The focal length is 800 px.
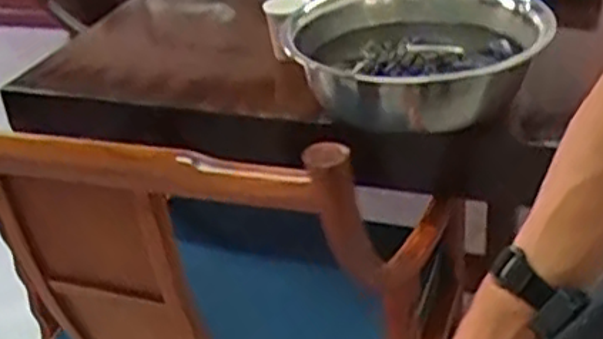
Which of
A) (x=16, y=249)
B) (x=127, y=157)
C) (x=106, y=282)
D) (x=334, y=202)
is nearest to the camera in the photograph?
(x=334, y=202)

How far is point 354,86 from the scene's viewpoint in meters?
1.031

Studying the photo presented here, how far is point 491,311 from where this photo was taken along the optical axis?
1.791ft

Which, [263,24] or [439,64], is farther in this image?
[263,24]

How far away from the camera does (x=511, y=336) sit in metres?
0.540

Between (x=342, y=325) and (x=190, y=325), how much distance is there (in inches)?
15.32

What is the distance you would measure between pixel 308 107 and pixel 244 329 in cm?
34.7

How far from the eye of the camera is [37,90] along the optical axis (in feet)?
4.174

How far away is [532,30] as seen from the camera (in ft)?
3.376

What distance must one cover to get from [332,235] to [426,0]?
60.8cm

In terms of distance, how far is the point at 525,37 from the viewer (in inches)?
40.92

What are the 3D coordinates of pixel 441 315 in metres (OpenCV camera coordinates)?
(0.215, 0.225, 1.244)

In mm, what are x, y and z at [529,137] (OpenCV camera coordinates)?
(312, -44, 1101)

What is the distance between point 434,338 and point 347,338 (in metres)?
0.142

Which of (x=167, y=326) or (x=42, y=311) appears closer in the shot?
(x=167, y=326)

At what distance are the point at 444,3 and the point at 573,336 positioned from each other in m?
0.728

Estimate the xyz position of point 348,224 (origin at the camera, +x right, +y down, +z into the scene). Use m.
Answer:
(0.038, 0.045, 0.654)

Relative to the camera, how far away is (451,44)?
1103mm

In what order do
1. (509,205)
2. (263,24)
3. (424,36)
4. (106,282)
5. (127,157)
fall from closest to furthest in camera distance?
(127,157), (106,282), (424,36), (509,205), (263,24)

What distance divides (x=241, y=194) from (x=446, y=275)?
2.106 feet

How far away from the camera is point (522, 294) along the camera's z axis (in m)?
0.537

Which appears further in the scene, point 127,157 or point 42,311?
point 42,311

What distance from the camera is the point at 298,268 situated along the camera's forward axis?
43.94 inches
